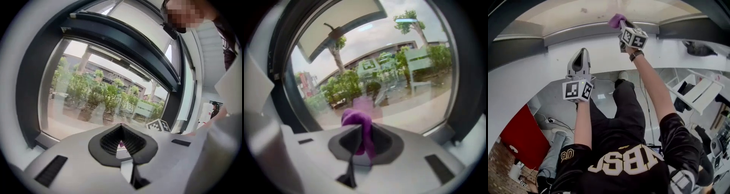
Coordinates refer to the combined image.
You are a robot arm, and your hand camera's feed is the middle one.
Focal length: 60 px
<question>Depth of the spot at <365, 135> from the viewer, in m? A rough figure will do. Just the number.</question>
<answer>0.09</answer>
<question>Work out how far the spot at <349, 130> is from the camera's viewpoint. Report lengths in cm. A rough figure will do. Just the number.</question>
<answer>7</answer>
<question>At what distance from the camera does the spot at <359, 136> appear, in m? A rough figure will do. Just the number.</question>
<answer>0.09</answer>
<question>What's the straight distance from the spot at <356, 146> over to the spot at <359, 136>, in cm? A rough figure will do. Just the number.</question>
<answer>2</answer>
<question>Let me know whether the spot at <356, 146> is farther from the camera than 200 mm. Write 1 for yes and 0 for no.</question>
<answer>0</answer>
